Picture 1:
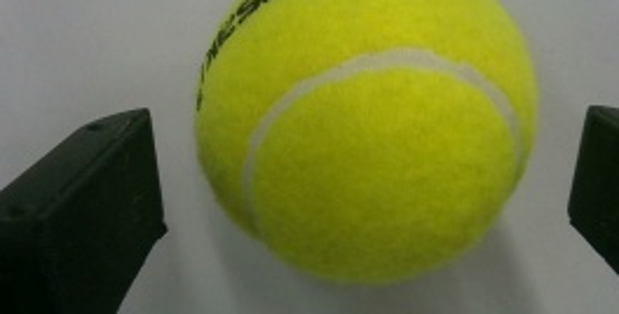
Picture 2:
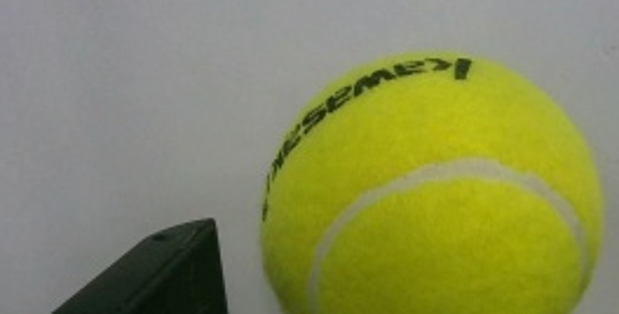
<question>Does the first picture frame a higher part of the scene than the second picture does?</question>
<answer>no</answer>
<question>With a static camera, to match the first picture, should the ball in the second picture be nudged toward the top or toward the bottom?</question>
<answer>toward the top</answer>
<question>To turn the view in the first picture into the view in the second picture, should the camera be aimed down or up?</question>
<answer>up</answer>
